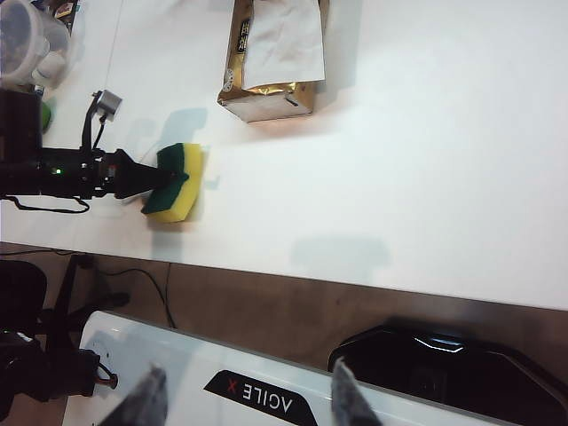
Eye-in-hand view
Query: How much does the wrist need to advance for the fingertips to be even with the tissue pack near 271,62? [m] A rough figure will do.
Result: 0.37 metres along the approach axis.
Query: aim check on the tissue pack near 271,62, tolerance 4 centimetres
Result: Yes.
